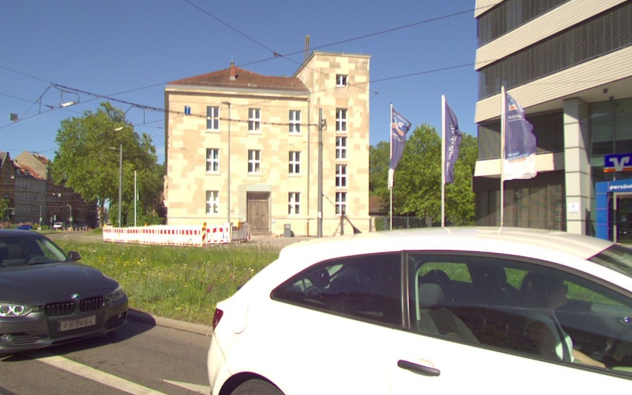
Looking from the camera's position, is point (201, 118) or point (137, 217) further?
point (137, 217)

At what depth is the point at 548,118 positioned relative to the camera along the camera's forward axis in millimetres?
33767

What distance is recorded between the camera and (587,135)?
1252 inches

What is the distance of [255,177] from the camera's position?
140ft

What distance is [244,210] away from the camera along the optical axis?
42.4 metres

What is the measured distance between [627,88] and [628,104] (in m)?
2.81

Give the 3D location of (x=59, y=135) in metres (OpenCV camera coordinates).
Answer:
(-33.04, -7.85, 60.80)

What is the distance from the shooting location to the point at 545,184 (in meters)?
34.6

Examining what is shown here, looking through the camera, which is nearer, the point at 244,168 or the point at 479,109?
the point at 479,109

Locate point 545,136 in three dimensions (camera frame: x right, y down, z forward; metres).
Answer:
(14.30, -3.68, 33.87)

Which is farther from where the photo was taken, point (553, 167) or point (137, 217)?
point (137, 217)

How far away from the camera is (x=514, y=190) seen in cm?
3741

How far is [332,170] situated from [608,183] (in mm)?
20006

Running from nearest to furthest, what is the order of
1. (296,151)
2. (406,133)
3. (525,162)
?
1. (525,162)
2. (406,133)
3. (296,151)

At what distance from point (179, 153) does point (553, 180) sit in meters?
27.3

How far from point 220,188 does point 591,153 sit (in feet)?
85.7

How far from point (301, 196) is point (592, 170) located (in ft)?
69.3

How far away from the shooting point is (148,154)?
6663cm

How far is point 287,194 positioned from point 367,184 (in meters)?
7.00

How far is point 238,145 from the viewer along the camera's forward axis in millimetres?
42235

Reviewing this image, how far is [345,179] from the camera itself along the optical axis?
43698 millimetres

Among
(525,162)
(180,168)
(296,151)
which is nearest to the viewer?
(525,162)

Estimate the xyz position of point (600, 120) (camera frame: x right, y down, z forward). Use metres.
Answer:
(16.52, -4.33, 31.94)
